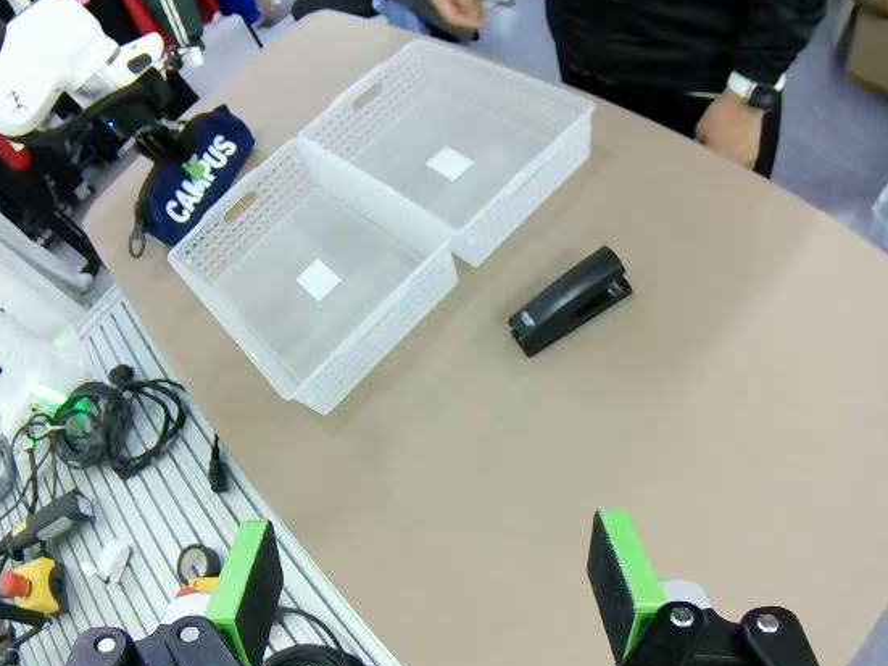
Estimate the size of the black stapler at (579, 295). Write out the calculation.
Physical size ≈ 11.6 cm
Edge pixels: (514, 338), (623, 266)
Size in the image = √((623 - 514)² + (338 - 266)²) = 131 px
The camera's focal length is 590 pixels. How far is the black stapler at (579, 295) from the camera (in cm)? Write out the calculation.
Depth = focal length × physical size / size in the image = 590 × 11.6 / 131 = 52.2 cm
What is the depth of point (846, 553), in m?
0.368
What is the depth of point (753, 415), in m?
0.443
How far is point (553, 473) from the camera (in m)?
0.478
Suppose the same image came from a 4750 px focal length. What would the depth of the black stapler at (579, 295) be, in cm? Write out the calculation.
Depth = focal length × physical size / size in the image = 4750 × 11.6 / 131 = 420.6 cm
